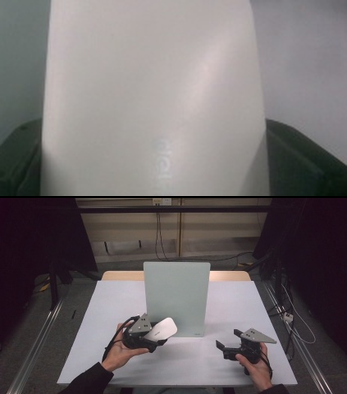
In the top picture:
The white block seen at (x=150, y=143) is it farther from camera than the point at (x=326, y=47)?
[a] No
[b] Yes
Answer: a
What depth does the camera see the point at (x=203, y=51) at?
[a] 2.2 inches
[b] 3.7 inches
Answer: b
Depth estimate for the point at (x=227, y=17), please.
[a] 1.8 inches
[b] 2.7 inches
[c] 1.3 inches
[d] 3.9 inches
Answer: d
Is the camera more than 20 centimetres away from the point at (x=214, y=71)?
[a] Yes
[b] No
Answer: b
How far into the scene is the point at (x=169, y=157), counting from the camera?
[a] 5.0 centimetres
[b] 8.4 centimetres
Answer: b
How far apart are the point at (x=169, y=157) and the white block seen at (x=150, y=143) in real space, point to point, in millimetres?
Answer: 6 millimetres
